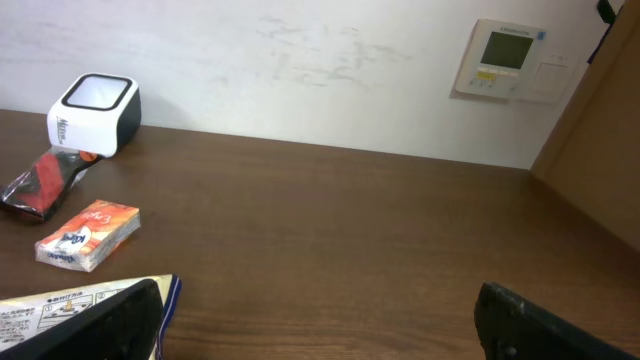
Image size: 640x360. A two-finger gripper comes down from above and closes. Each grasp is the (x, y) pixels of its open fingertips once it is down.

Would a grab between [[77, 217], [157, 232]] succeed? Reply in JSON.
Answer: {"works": true}

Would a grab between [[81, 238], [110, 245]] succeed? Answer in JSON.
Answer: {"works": false, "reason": "too_narrow"}

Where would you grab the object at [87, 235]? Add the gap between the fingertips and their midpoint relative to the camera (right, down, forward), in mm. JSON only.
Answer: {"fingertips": [[30, 246], [105, 277]], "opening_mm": 85, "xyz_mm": [-226, 75, 290]}

